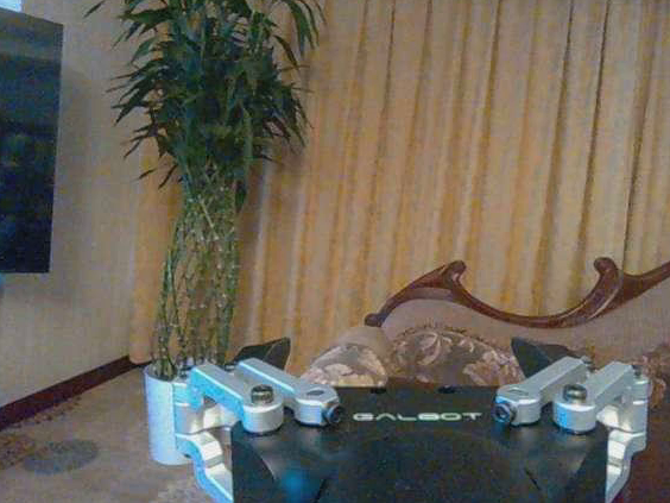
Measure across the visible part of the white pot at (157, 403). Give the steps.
Physical size ≈ 39.2 cm
Opposite edges: (149, 366), (171, 464)
Size in pixels = √((171 − 149)² + (464 − 366)²) = 100 px
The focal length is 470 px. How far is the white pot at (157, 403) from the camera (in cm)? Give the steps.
Depth = focal length × physical size / size in pixels = 470 × 39.2 / 100 = 184.2 cm
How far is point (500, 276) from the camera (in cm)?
234.7
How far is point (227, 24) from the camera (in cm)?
167.6
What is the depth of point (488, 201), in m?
2.34
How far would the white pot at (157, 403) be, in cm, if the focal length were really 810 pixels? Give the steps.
Depth = focal length × physical size / size in pixels = 810 × 39.2 / 100 = 317.5 cm
